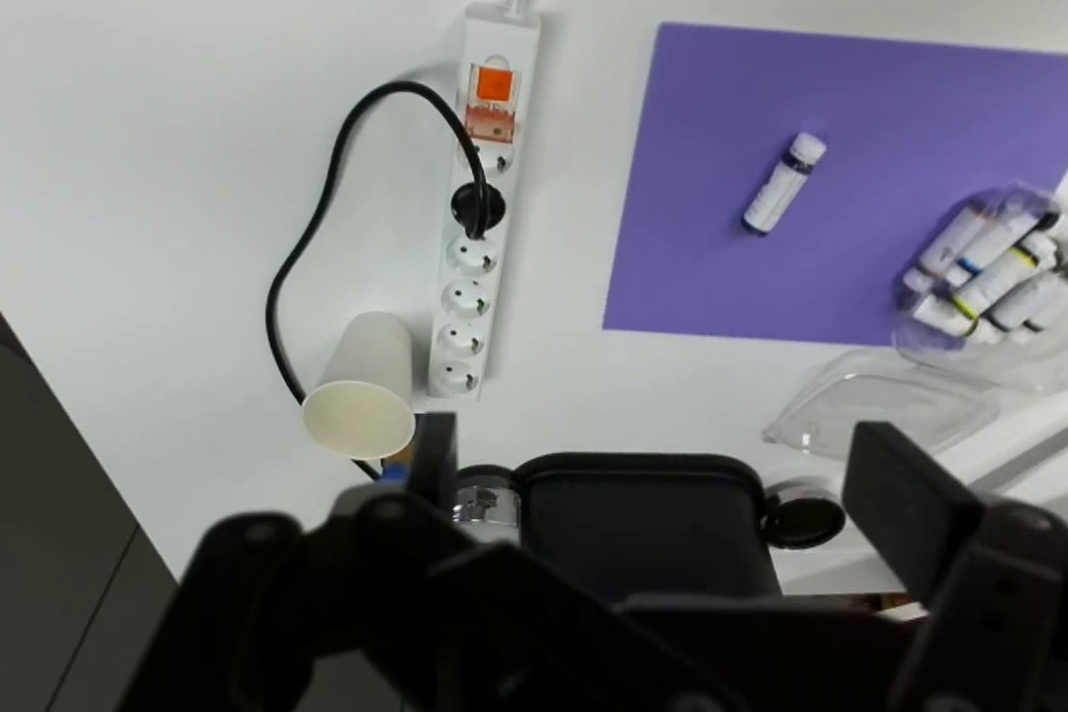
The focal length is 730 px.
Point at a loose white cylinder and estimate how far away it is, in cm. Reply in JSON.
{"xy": [782, 185], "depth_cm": 53.2}
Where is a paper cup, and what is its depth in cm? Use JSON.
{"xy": [362, 386], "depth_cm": 56.3}
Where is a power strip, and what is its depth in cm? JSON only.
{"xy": [487, 248], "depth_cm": 56.9}
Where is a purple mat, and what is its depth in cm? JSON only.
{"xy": [723, 266], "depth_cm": 60.3}
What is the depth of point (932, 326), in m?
0.641
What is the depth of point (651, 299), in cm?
62.5
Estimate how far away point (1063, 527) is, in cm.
11.6
